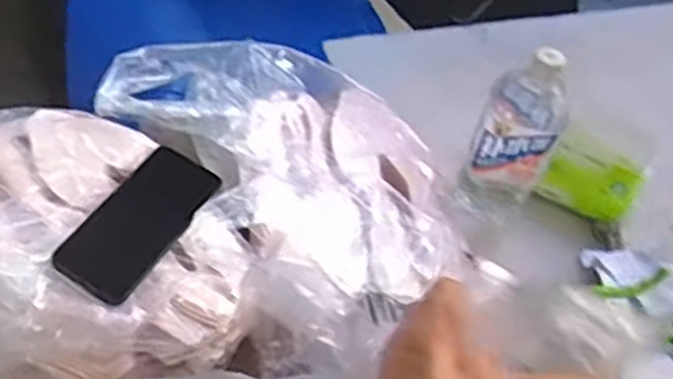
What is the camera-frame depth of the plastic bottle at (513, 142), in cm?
87.2
